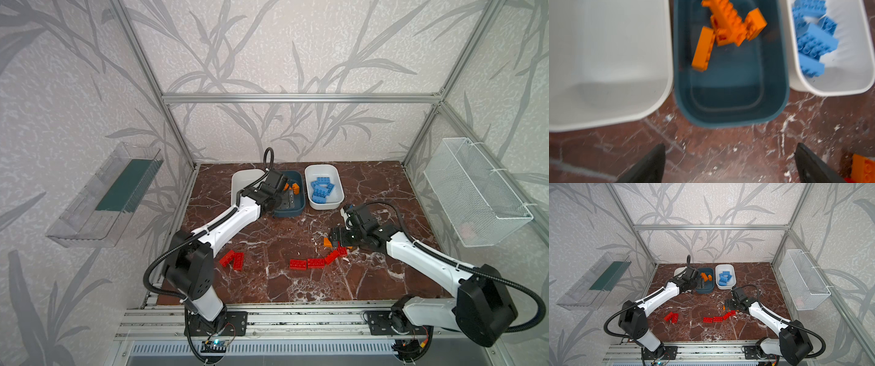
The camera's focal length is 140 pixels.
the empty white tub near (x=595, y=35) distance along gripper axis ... 17.0 cm
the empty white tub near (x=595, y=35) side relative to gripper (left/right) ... left
